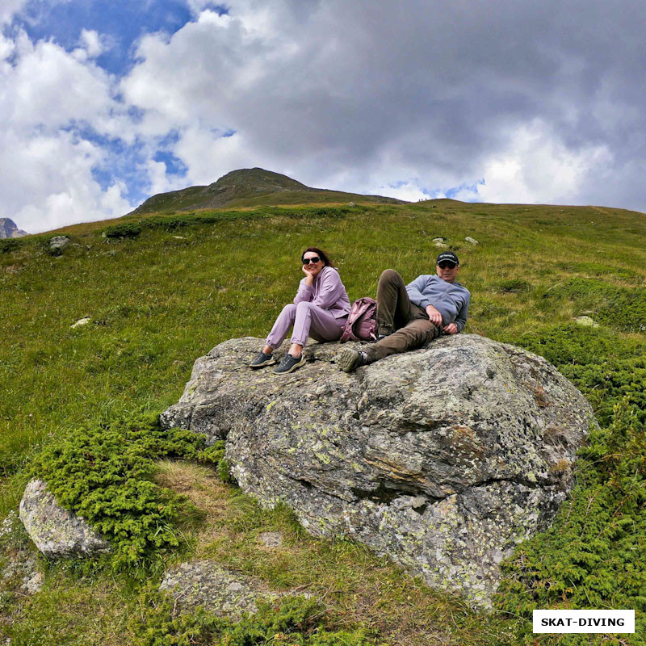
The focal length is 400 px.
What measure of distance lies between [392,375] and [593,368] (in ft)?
14.5

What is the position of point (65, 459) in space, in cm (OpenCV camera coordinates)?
(-410, 216, 631)

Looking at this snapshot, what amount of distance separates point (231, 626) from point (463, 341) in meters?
5.58

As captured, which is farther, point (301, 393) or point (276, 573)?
point (301, 393)

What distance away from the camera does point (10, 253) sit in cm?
2388

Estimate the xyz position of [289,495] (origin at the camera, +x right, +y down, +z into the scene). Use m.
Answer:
(-0.51, 2.61, 6.02)

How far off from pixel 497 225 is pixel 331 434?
3713 cm

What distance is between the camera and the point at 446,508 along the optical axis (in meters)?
4.93

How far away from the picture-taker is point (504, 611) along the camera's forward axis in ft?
14.2

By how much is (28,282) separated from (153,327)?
10451 millimetres

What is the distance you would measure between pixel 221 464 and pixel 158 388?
5018 mm

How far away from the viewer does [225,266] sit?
21656 millimetres

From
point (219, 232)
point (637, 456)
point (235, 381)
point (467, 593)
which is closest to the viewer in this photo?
point (467, 593)

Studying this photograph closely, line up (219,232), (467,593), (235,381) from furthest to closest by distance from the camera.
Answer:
1. (219,232)
2. (235,381)
3. (467,593)

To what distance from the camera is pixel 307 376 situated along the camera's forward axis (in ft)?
23.8

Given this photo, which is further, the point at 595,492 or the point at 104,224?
the point at 104,224

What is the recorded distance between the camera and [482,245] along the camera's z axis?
91.7ft

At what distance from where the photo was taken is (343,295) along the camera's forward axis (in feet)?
28.8

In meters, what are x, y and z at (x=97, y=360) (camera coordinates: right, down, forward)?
(-7.08, 1.18, 12.46)

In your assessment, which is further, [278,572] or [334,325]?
[334,325]

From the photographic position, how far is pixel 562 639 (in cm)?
382

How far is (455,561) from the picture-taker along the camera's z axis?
4688 millimetres

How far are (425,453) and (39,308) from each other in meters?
18.1
